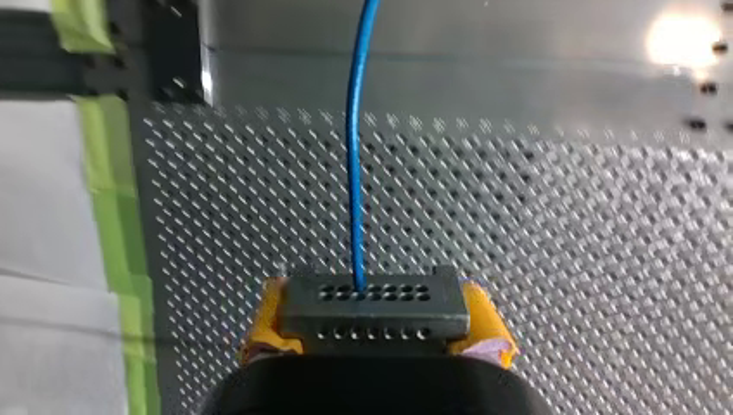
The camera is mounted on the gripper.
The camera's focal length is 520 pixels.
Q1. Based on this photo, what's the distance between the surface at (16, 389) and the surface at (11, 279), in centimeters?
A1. Approx. 18.8 cm

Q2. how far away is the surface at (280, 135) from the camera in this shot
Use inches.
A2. Approx. 18.8 in

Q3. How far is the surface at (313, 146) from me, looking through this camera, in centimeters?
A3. Approx. 47.6 cm

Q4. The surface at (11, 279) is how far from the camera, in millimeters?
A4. Approx. 595 mm

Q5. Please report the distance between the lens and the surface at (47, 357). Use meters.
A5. Approx. 0.641 m

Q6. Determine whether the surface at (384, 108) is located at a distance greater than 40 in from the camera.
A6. No

